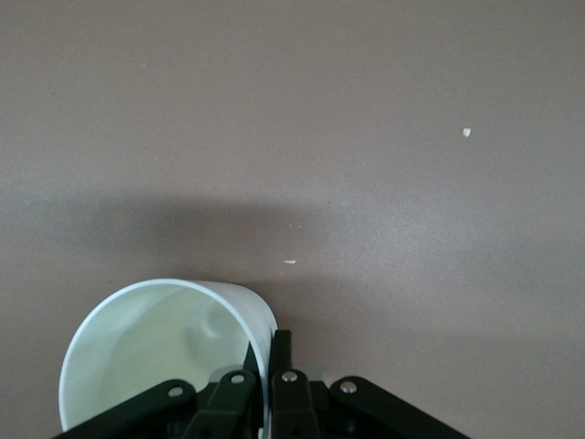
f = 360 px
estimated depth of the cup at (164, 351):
18.4 cm.
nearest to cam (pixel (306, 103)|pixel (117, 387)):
Pixel (117, 387).
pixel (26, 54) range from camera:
20.4 cm.
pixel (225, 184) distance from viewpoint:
20.2 cm.
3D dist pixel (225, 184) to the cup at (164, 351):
9.5 cm.
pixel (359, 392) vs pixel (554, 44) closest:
Pixel (359, 392).
